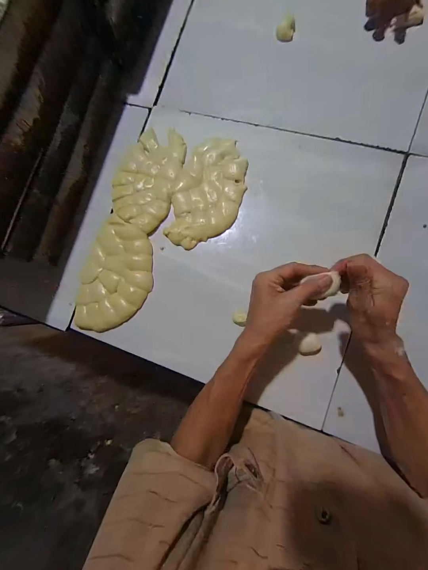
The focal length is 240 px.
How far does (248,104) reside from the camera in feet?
2.196

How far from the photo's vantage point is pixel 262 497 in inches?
9.57

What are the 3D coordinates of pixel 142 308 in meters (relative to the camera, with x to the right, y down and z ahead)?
(-0.138, 0.045, 0.467)

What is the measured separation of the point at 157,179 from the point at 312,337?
41.5 centimetres

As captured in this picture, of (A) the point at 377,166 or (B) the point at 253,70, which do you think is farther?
(B) the point at 253,70

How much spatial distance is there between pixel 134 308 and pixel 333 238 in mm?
383

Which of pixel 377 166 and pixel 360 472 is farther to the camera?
pixel 377 166

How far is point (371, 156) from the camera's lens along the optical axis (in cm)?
40.2

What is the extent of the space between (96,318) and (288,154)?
47.2 cm

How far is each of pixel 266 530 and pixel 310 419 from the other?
0.225 metres

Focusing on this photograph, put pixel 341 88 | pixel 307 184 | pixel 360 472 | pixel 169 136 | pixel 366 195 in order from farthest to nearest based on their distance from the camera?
pixel 341 88 → pixel 169 136 → pixel 307 184 → pixel 366 195 → pixel 360 472

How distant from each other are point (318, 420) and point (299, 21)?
861 mm

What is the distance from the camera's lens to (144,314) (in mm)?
466

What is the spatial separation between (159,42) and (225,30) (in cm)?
17.3

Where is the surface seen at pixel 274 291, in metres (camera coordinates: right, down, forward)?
(0.077, 0.009, 0.310)

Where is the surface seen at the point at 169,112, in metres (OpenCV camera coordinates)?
(-0.094, -0.362, 0.508)

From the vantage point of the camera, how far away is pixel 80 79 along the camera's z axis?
443 millimetres

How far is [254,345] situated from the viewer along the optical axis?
0.989 feet

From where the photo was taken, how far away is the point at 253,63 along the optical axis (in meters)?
0.628

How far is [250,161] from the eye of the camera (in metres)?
0.461

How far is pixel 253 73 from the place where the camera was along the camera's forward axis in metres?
0.638

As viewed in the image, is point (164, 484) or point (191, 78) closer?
point (164, 484)

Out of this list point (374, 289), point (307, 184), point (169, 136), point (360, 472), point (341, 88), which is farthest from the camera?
point (341, 88)
